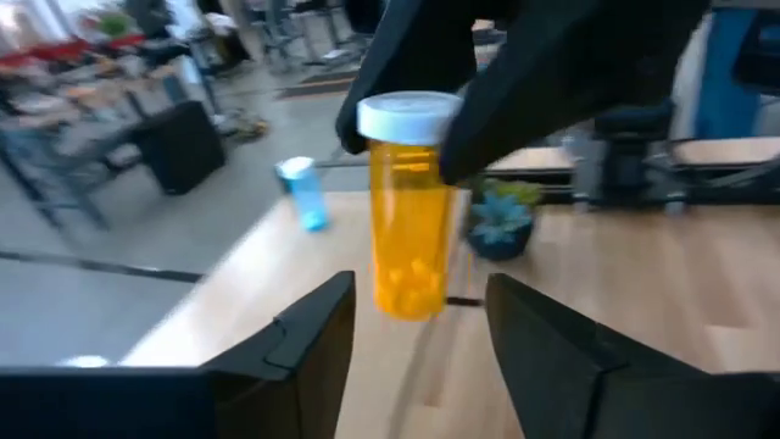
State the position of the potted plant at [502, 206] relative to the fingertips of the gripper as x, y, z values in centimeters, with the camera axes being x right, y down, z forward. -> (10.8, -3.7, 31.6)
